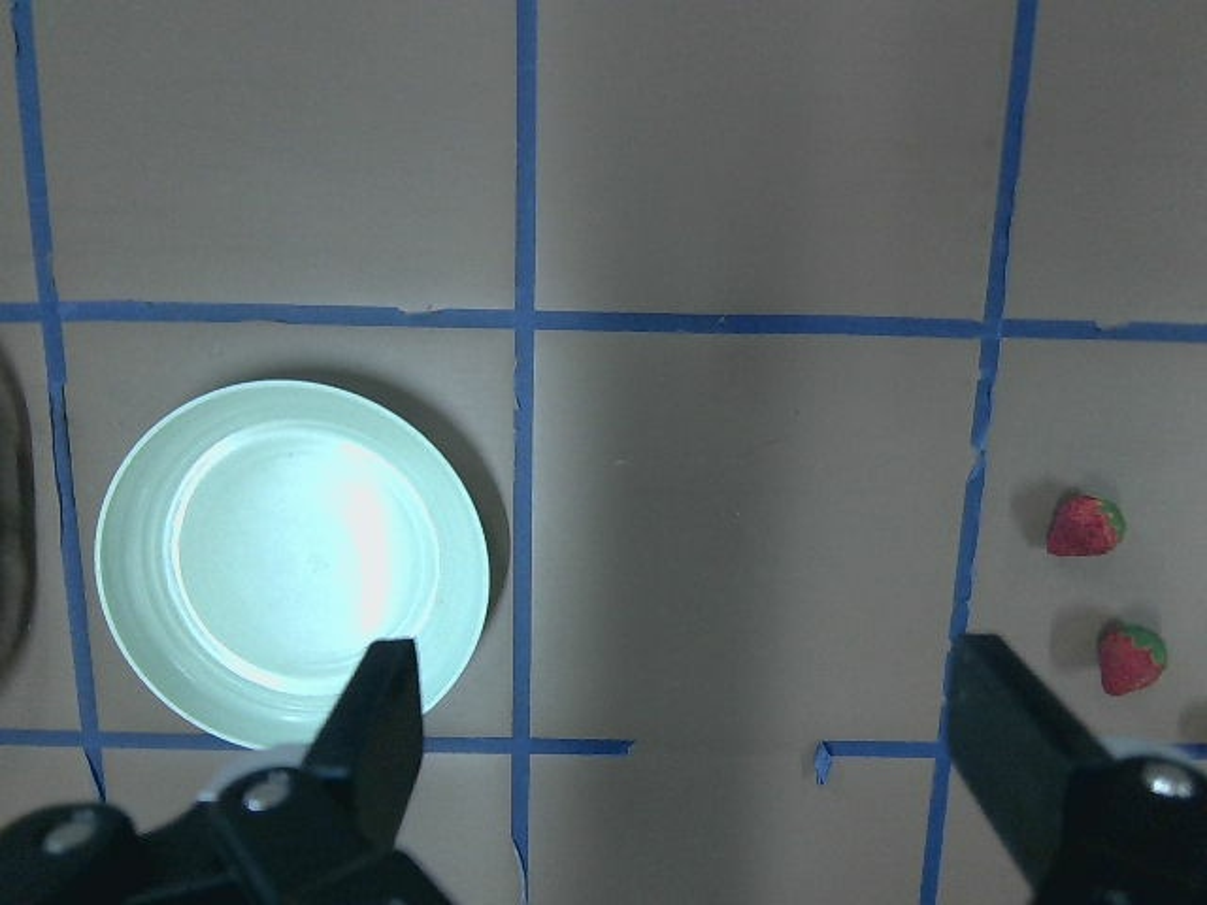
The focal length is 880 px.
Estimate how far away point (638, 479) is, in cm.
46.1
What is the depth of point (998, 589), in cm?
47.6
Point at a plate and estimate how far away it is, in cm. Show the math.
Position in the image: (283, 528)
Opposite edges: (102, 608), (474, 509)
Size in pixels = sqrt((474 - 102)**2 + (608 - 509)**2) = 385 px
True size ~ 19.3 cm
Distance from the camera = focal length * true size / size in pixels = 880 * 19.3 / 385 = 44.1 cm
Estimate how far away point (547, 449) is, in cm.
45.7
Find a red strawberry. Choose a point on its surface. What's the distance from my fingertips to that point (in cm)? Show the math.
Where the fingertips would meet: pixel (681, 662), depth ~ 15.9 cm
Red strawberry: pixel (1087, 523), depth ~ 44.3 cm
Forward = object depth - fingertip depth = 44.3 - 15.9 = 28.4 cm
Right of the fingertips ~ 22.4 cm
Down from the fingertips ~ -0.1 cm
Straight-line distance = sqrt(forward**2 + right**2 + down**2) = sqrt(28.4**2 + 22.4**2 + (-0.1)**2) = 36.2 cm
